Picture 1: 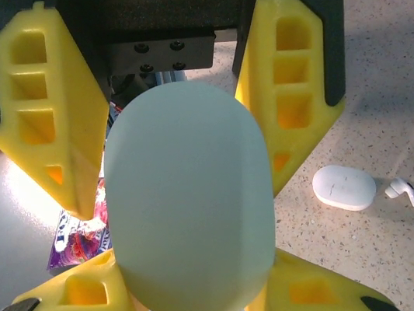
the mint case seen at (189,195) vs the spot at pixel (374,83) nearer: the mint case seen at (189,195)
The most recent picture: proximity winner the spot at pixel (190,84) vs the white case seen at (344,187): the spot at pixel (190,84)
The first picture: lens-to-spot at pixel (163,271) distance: 7.2 cm
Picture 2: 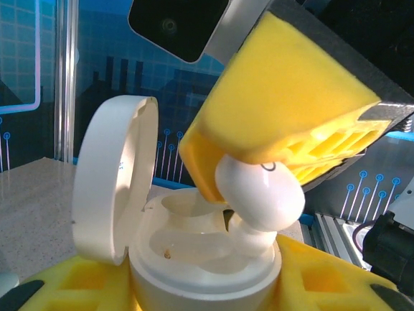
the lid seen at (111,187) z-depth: 5.0 cm
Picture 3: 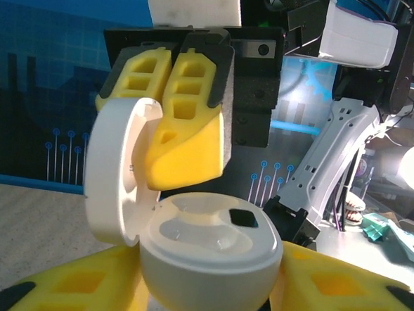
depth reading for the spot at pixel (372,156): 90.3 cm
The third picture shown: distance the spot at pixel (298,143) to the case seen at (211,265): 69.7 cm
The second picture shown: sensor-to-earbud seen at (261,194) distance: 5.8 cm
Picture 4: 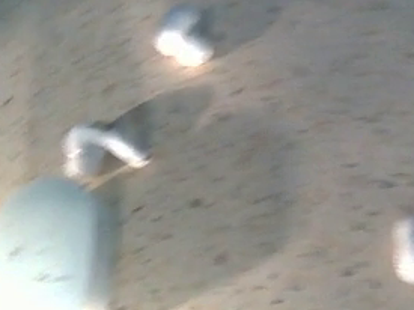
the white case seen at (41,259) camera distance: 20.2 cm
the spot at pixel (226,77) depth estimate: 24.4 cm
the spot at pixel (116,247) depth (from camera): 22.7 cm
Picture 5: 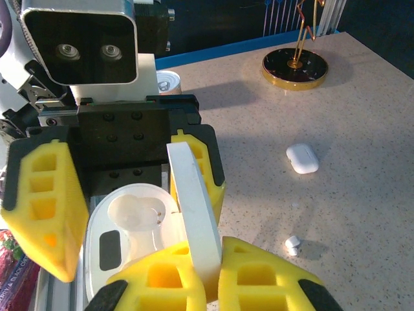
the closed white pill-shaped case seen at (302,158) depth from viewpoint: 43.3 cm
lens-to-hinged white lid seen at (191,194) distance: 7.9 cm
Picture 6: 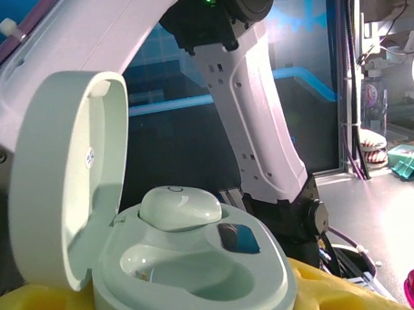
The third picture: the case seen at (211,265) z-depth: 6.2 cm
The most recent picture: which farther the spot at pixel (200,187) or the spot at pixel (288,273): the spot at pixel (200,187)
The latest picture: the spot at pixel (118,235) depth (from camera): 7.8 cm
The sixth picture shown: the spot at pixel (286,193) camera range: 39.7 cm
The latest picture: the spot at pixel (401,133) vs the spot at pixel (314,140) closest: the spot at pixel (314,140)
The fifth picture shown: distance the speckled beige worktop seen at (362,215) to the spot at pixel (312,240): 9.3 cm
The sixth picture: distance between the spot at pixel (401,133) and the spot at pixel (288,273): 105.6 cm
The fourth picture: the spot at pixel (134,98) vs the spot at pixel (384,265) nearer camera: the spot at pixel (384,265)
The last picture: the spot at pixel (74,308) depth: 6.3 cm
